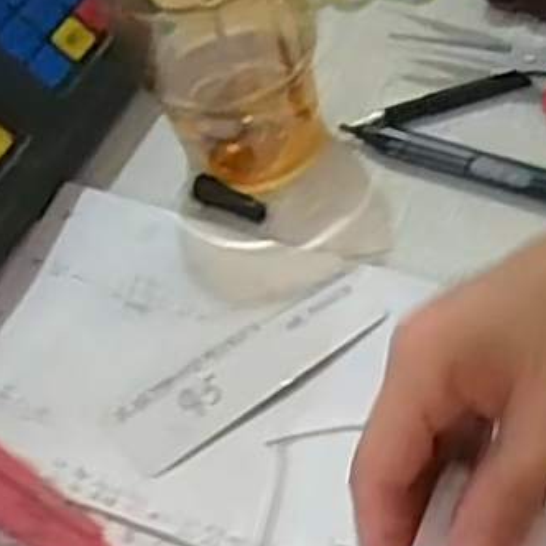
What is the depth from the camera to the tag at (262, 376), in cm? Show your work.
Edge pixels: (123, 454), (379, 283)
True size across the line of sight ~ 12.1 cm
Size in pixels = sqrt((379 - 123)**2 + (454 - 283)**2) = 308 px
Focal length ~ 990 px
Depth = focal length * true size / size in pixels = 990 * 12.1 / 308 = 38.9 cm
